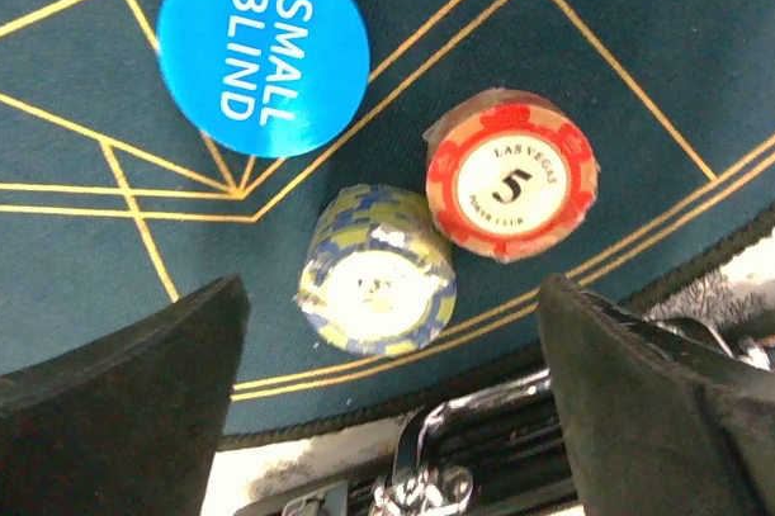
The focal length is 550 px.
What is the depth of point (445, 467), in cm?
17.4
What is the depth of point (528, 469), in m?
0.164
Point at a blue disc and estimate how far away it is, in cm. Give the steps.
Position in the image: (263, 37)
Endpoints: (160, 49), (368, 49)
Apparent span = 368 − 160 = 208 px
Real span ≈ 5.0 cm
Distance from the camera = focal length × real span / apparent span = 550 × 5.0 / 208 = 13.2 cm
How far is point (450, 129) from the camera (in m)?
0.125
